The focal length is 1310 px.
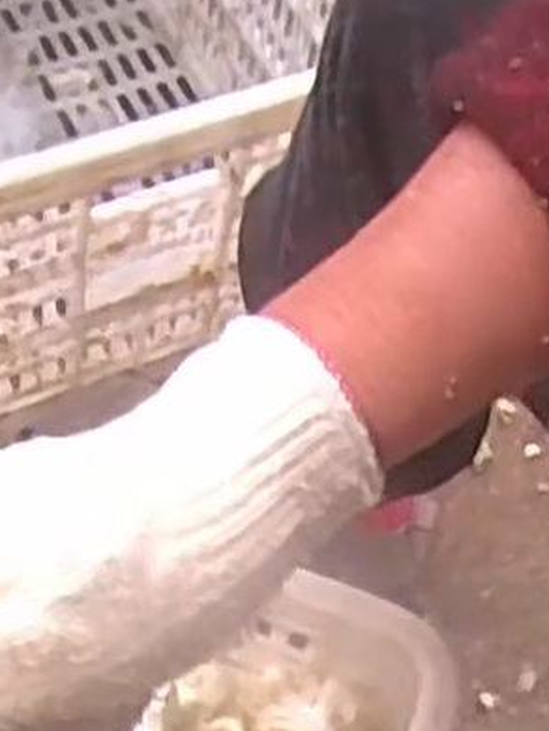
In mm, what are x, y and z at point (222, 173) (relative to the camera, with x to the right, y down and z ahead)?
(-30, -108, 737)

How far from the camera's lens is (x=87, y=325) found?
80.4cm

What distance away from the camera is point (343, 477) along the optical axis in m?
0.29

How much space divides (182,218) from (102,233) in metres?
0.06

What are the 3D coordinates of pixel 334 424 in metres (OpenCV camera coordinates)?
(0.013, 0.013, 0.290)

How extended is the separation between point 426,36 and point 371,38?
23mm

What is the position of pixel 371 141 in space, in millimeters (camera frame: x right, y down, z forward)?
(32, -74, 439)

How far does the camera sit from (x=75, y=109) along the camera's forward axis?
1.01m

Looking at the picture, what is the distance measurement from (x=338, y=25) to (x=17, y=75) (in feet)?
2.06

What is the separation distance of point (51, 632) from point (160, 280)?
1.833 feet

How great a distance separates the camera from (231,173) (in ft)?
2.43

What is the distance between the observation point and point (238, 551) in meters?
0.28

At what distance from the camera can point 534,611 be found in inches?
32.98

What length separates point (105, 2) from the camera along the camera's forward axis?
1.08 m

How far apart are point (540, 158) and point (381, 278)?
45 mm

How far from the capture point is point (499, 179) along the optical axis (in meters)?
0.30

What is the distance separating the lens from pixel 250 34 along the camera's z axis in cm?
94.4
